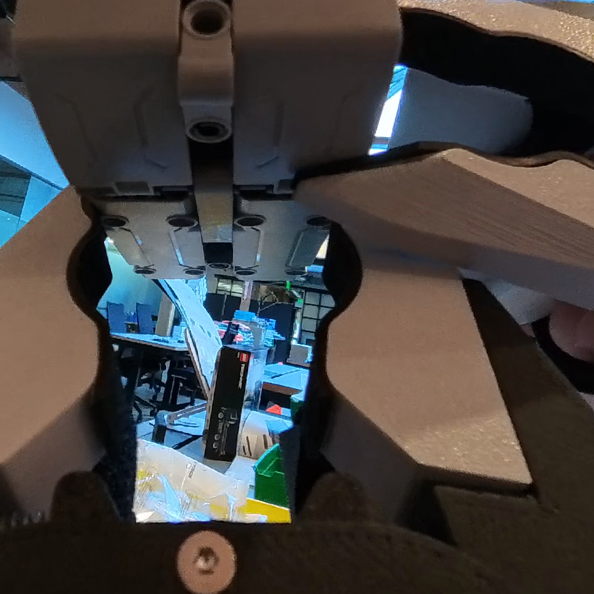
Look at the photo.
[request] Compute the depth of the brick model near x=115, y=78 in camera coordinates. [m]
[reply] 0.066 m.
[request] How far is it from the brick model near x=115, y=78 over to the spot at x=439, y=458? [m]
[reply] 0.067 m.
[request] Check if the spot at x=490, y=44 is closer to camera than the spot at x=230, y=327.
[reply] Yes.
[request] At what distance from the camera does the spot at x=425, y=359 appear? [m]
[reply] 0.083 m.
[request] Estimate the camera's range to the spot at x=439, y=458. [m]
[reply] 0.071 m.
